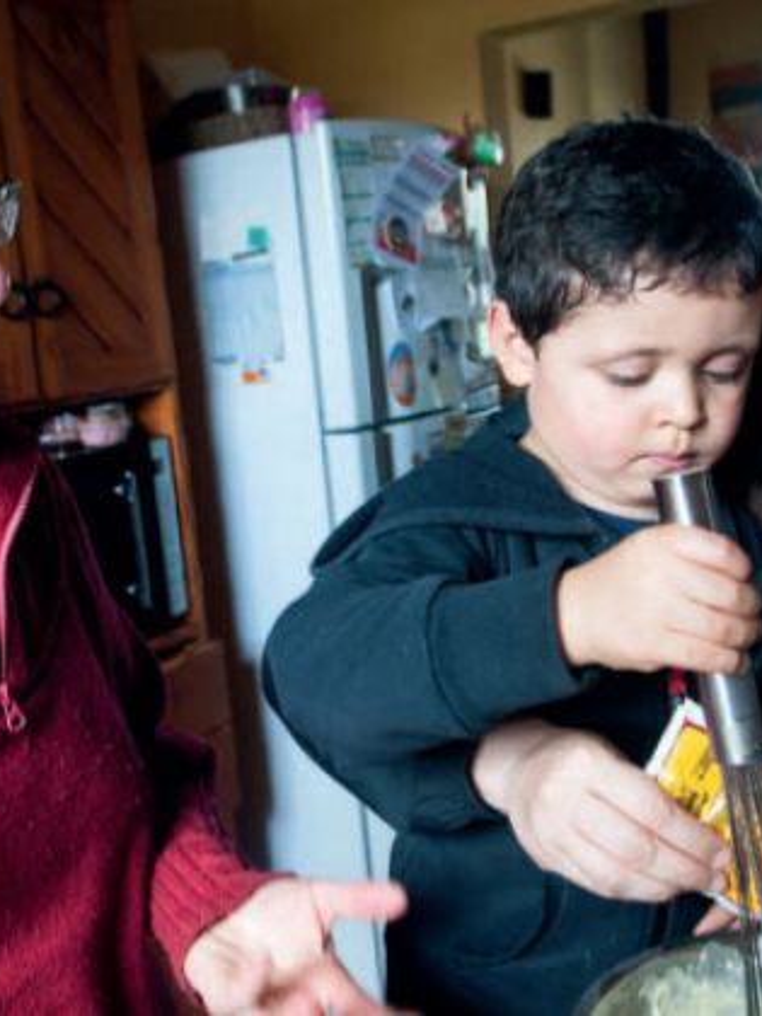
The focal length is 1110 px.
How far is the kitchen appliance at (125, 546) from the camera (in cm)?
209.4
